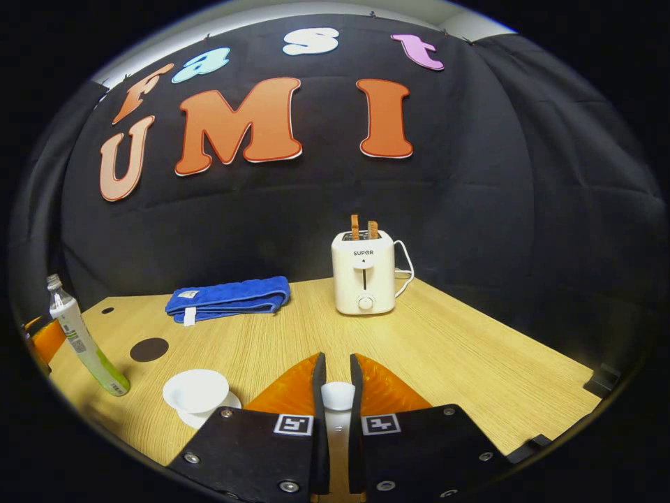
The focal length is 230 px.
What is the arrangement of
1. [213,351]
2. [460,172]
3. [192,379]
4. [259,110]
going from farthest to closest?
[460,172] → [259,110] → [213,351] → [192,379]

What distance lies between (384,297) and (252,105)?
655mm

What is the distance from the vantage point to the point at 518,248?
0.501 meters

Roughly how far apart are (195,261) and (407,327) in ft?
2.012

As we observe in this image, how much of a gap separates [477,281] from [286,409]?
718 mm

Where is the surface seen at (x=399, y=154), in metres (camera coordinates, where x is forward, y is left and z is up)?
(0.582, -0.189, 0.322)

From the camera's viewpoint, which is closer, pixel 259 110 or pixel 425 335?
pixel 425 335

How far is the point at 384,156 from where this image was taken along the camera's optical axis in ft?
1.905

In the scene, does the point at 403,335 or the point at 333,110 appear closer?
the point at 403,335

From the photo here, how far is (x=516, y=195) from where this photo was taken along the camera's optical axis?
18.74 inches

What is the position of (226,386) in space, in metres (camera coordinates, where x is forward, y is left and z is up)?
(0.164, 0.108, -0.151)

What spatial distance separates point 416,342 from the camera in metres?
0.310

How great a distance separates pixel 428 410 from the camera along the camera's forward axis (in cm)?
5.9

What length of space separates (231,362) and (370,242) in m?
0.335

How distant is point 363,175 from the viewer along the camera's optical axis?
0.595 m

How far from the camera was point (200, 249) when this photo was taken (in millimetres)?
583

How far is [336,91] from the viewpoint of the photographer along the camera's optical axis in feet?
1.615
